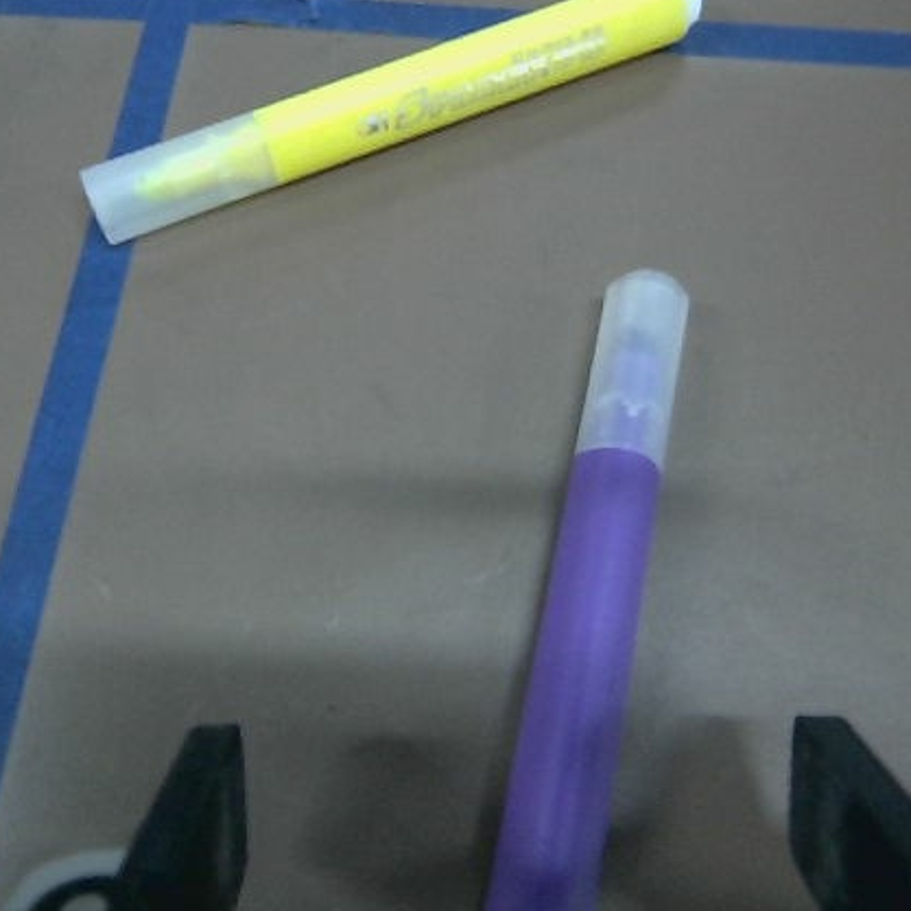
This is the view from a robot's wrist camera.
fingertips to the purple pen at 547,866:
17 millimeters
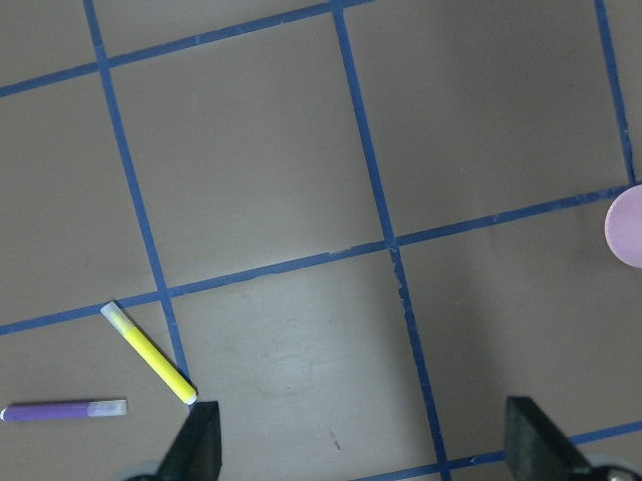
fingertips to the purple pen at 87,408:
426 millimeters
